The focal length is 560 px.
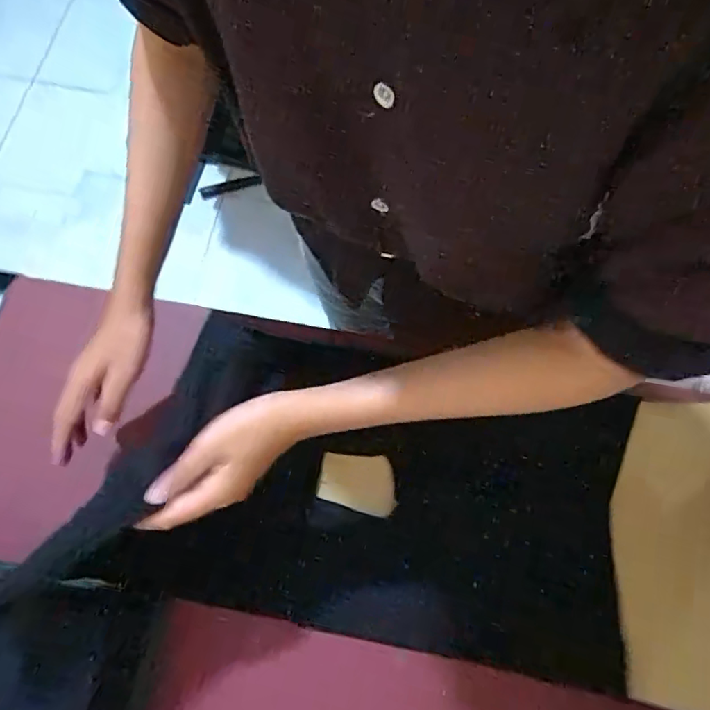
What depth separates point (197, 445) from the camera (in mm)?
394

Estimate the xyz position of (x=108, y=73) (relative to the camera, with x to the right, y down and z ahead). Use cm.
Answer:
(-87.1, -100.0, 194.8)

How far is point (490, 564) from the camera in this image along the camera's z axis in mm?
551

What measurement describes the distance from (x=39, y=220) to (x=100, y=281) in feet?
0.811

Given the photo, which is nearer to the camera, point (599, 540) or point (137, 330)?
point (137, 330)

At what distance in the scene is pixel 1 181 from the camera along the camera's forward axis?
66.39 inches

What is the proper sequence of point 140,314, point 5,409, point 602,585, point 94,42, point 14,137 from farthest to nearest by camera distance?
1. point 94,42
2. point 14,137
3. point 5,409
4. point 602,585
5. point 140,314

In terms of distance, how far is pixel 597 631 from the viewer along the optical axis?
49.9cm

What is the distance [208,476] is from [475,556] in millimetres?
302

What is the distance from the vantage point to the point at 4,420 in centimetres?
61.5

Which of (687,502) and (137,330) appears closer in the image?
(137,330)

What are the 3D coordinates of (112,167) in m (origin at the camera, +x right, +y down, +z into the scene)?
(-0.855, -0.663, 1.958)

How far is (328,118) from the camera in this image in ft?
1.615

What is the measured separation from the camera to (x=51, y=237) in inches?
68.02

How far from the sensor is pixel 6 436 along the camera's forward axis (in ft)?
2.013

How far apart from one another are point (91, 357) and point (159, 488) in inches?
5.60

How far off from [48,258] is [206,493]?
1.609 metres

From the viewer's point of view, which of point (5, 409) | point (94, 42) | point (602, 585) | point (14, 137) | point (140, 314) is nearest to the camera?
point (140, 314)

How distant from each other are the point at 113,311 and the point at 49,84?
1.766 metres

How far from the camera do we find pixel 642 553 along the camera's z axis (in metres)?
0.543

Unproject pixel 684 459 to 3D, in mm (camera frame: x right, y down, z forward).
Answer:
(325, 102, 541)

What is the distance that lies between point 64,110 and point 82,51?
0.829ft

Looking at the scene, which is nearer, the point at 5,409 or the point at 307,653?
the point at 307,653
